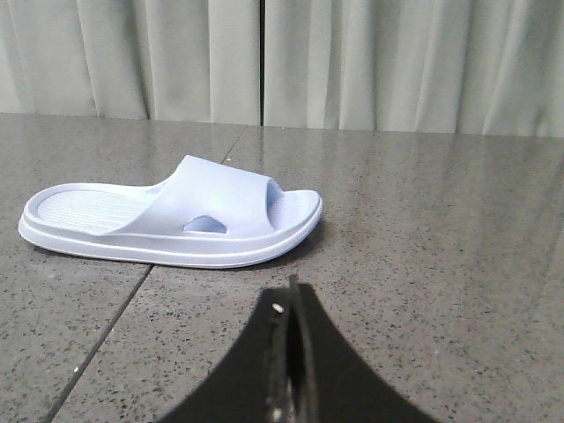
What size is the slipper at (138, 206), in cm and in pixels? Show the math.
Physical span ≈ 23.1 cm
Endpoints: (33, 196), (317, 224)
Span in pixels = √((317 − 33)² + (224 − 196)²) = 285 px
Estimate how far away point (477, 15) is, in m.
0.65
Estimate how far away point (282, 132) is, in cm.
70.9
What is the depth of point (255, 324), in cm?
9.1
